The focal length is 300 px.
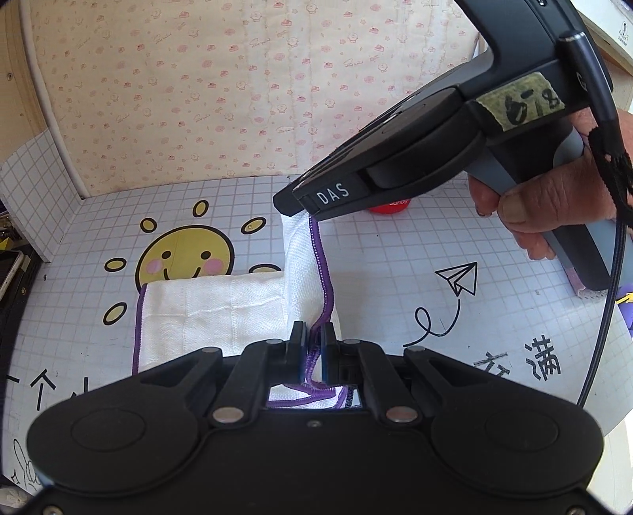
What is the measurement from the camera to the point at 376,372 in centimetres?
8.0

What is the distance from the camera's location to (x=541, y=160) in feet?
0.278

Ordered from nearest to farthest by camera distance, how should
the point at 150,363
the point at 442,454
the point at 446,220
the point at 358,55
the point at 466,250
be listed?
the point at 442,454 → the point at 150,363 → the point at 358,55 → the point at 466,250 → the point at 446,220

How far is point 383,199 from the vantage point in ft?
0.309

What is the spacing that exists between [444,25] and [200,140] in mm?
344

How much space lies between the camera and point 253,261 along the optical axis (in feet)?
1.007

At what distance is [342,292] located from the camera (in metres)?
0.285

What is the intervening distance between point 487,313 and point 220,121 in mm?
387

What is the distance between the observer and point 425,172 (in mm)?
80

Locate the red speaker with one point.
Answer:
(389, 205)

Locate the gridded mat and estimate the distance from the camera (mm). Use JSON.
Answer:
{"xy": [395, 269], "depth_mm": 304}

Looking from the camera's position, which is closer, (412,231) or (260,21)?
(260,21)

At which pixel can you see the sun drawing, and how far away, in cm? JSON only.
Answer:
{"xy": [184, 258], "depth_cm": 30.6}

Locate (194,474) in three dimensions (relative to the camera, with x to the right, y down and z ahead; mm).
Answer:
(-22, 39, 40)

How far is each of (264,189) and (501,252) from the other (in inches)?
12.78

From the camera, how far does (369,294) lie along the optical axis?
28.5 cm

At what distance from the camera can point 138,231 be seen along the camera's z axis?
33.1 cm

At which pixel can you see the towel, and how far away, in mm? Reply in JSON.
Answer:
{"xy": [221, 312], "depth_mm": 257}

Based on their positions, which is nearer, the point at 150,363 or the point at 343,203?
the point at 343,203

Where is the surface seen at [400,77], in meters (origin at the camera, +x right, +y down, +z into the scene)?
(0.106, -0.222, 0.299)

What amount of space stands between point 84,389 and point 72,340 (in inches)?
2.44
